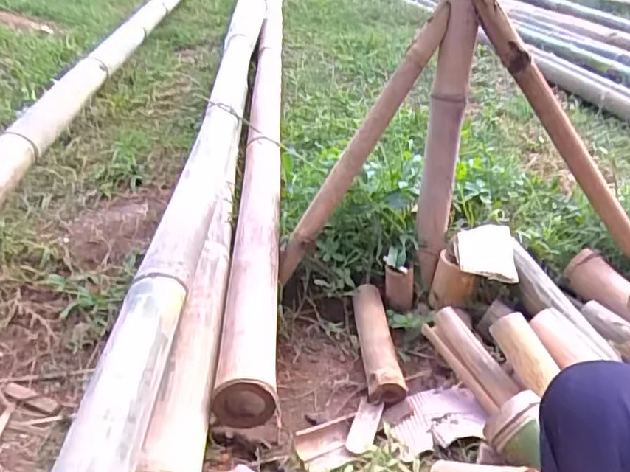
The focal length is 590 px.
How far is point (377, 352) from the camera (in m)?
0.928
